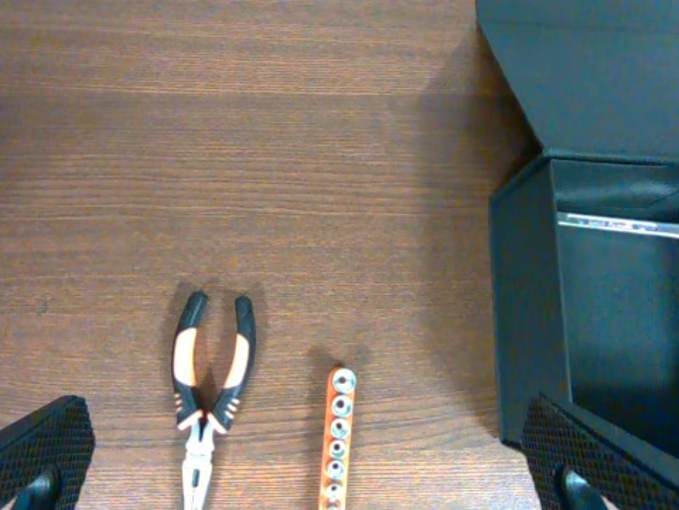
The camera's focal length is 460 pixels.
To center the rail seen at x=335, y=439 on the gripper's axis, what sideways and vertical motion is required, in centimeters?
Aligning the claw with the rail seen at x=335, y=439 in gripper coordinates takes 1.7 centimeters to the right and 16.8 centimeters down.

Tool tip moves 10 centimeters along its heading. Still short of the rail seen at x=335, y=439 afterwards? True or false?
True.

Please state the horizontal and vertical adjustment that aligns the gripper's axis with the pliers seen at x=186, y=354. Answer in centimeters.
Shift 8.4 centimeters to the left and 12.3 centimeters down.

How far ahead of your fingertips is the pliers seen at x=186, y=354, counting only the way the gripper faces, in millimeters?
176 millimeters ahead.

